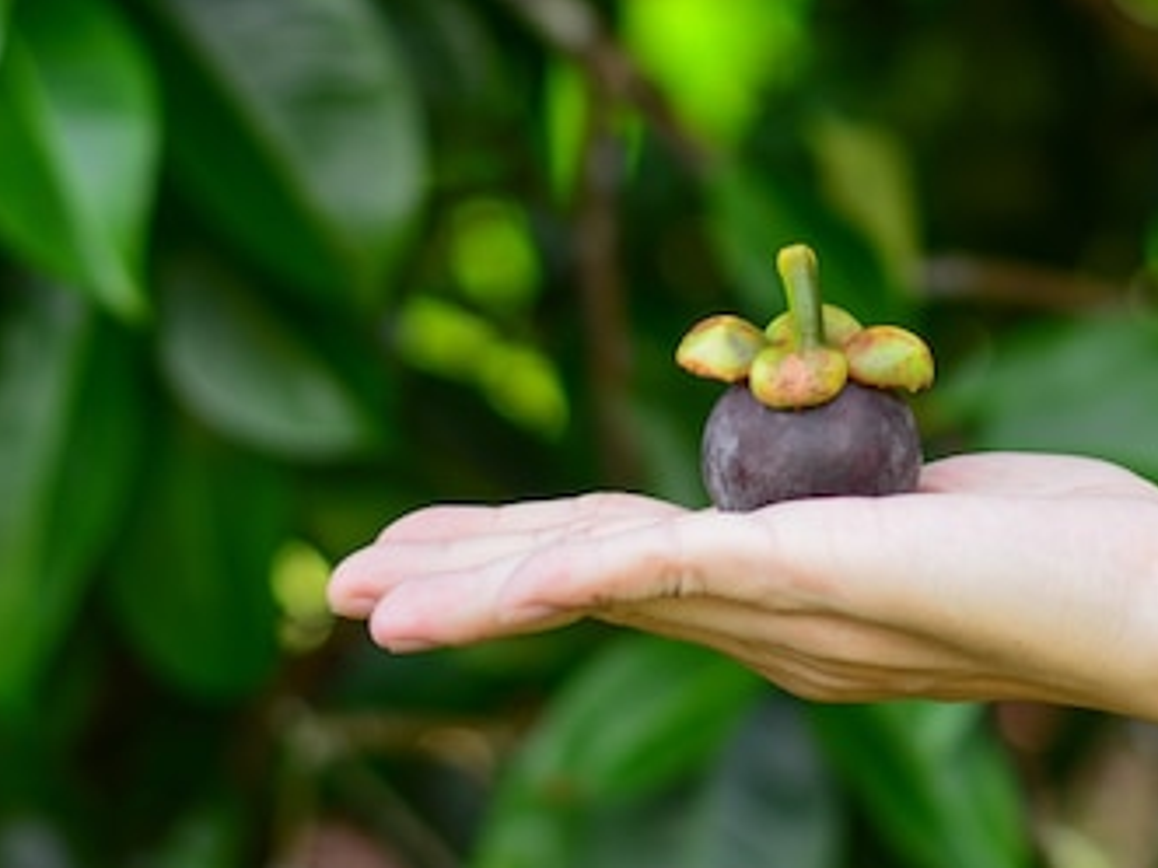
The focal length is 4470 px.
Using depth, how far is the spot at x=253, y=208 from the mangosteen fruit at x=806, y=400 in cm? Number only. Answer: 35.0
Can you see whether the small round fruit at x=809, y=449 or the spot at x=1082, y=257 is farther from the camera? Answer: spot at x=1082, y=257
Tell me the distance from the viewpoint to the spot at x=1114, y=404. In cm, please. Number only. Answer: 127.3
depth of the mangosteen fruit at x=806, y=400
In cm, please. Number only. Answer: 95.8
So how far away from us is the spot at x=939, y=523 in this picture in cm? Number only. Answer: 89.8
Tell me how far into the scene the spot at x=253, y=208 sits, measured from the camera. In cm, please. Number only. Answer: 126.6
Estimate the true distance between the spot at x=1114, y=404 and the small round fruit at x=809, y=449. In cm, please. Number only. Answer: 32.8
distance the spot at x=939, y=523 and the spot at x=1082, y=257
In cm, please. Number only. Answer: 85.4
